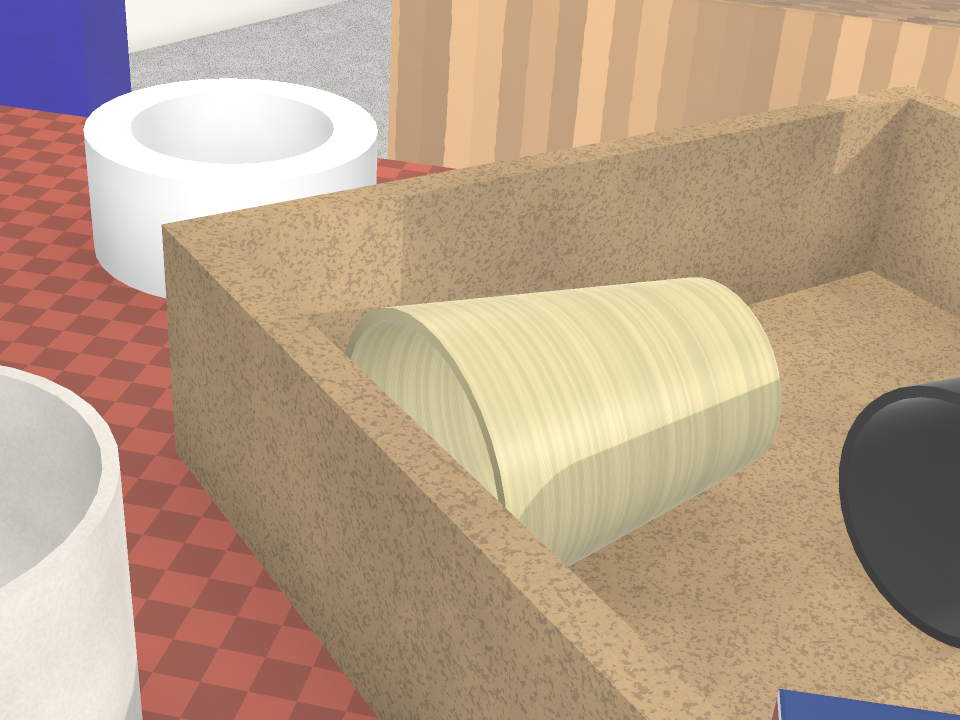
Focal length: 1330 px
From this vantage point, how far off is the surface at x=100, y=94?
It's roughly 136.9 cm from the lens.
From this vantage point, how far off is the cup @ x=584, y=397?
It's roughly 31.2 cm from the lens.
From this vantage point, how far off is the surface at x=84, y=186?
It's roughly 56.5 cm from the lens.
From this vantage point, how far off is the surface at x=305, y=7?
It's roughly 394.3 cm from the lens.
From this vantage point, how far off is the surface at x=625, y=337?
It's roughly 32.8 cm from the lens.
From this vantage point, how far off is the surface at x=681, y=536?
It's roughly 37.5 cm from the lens.
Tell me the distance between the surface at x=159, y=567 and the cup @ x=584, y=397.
It's about 12.7 cm.
